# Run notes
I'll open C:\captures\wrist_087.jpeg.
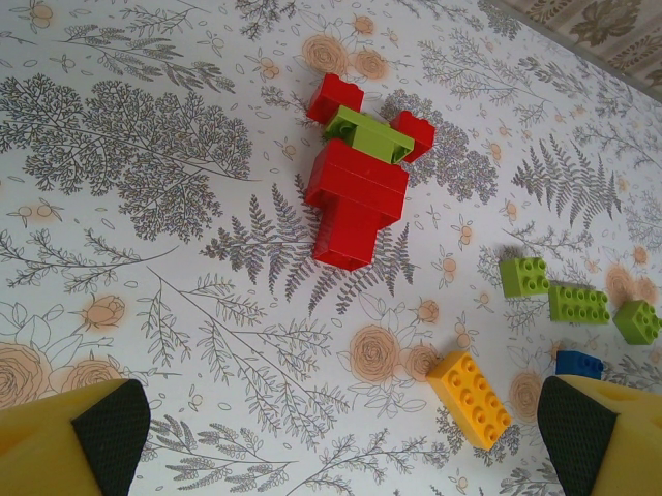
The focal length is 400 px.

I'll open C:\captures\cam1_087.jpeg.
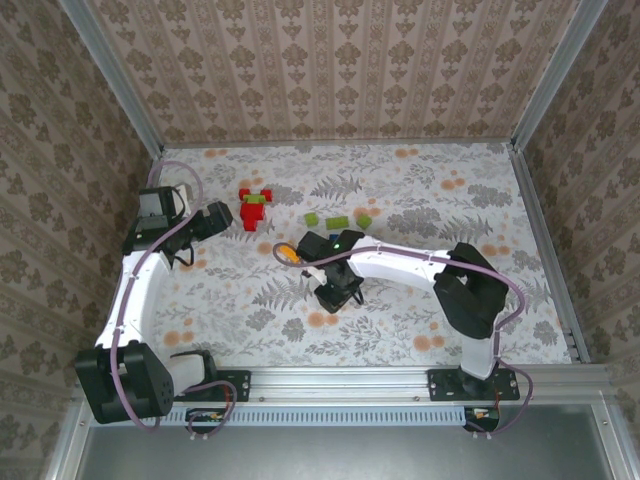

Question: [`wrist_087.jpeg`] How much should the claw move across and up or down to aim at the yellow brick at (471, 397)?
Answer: right by 95 mm, down by 149 mm

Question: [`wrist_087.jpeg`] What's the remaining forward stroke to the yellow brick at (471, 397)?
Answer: about 142 mm

